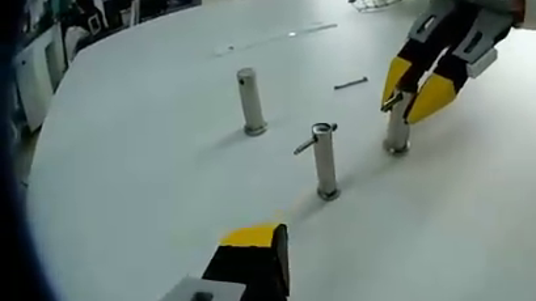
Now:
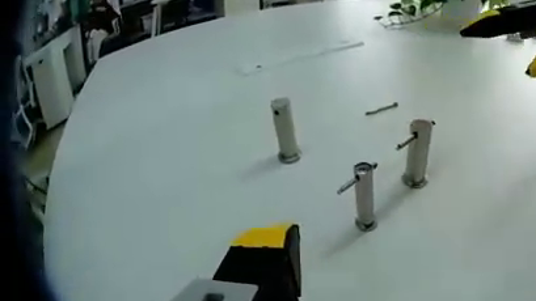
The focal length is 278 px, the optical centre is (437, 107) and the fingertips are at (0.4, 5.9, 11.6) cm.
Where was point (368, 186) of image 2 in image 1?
[328, 149]
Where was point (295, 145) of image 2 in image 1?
[261, 117]
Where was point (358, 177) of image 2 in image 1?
[316, 137]
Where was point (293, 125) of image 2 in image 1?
[258, 96]
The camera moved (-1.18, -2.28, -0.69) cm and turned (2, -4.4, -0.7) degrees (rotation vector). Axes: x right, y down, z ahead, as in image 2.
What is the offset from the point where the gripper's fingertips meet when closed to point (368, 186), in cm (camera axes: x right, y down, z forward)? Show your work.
Match in image 1: (328, 149)
Lens distortion: too large to triangulate
Depth by eye ≈ 19.0 cm
Right of the camera ≈ -5.0 cm
Down from the camera ≈ 5.7 cm
From the fingertips = (right, down, depth) - fingertips = (-5.0, 5.7, 19.0) - (0.4, 5.9, 11.6) = (-5.4, -0.2, 7.4) cm
Would closing now pinch that exact spot? no
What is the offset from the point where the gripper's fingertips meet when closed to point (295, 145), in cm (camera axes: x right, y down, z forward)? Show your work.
Match in image 1: (261, 117)
Lens distortion: too large to triangulate
Depth by eye ≈ 26.0 cm
Right of the camera ≈ -14.8 cm
Down from the camera ≈ 4.0 cm
From the fingertips = (right, down, depth) - fingertips = (-14.8, 4.0, 26.0) - (0.4, 5.9, 11.6) = (-15.2, -1.9, 14.4) cm
Would closing now pinch that exact spot? no
